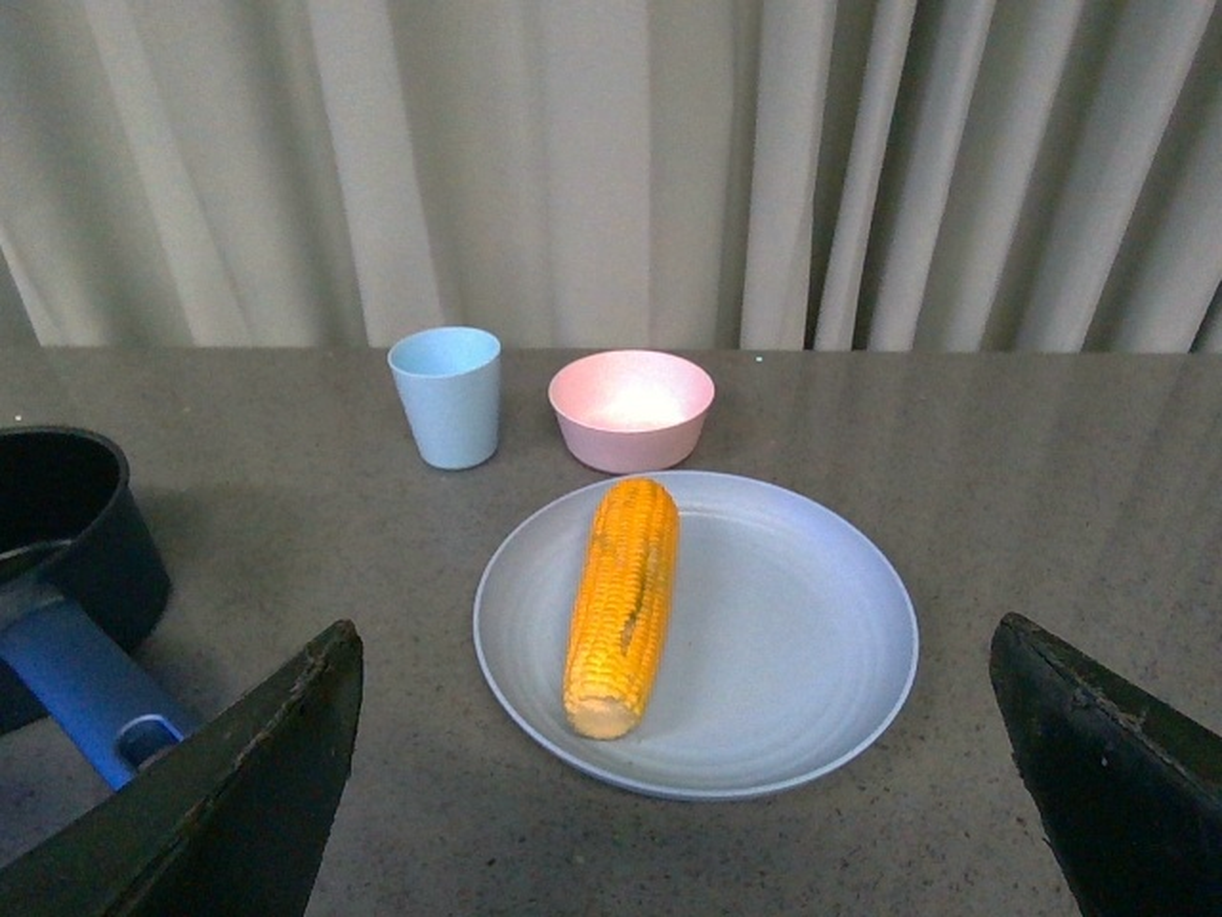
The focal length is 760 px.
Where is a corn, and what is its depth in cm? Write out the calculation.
Position in the image: (621, 606)
Opposite edges: (574, 599), (668, 618)
Apparent size = √((668 - 574)² + (618 - 599)²) = 96 px
Real size ≈ 4.7 cm
Depth = focal length × real size / apparent size = 760 × 4.7 / 96 = 37.2 cm
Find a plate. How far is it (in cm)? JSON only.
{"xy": [787, 669], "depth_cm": 38.8}
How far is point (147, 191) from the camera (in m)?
0.661
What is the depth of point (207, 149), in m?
0.632
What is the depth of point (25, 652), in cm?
30.4
